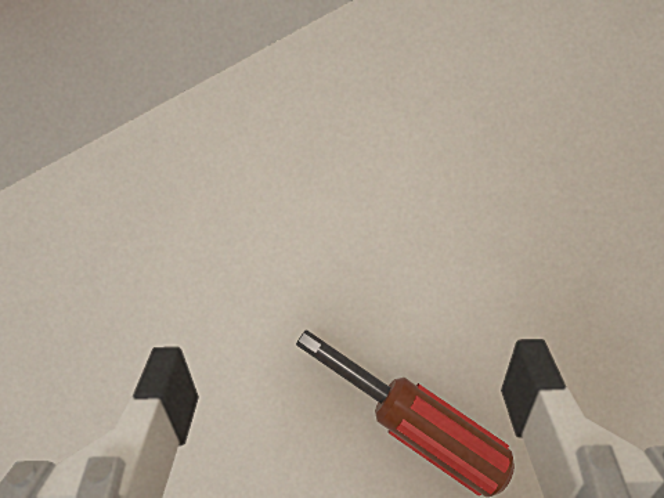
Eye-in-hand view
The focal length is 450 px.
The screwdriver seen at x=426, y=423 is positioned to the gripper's right.
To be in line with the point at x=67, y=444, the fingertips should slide 12.8 centimeters left.
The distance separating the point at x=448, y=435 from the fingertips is 9.8 centimeters.
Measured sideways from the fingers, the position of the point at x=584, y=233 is 13.2 centimeters right.
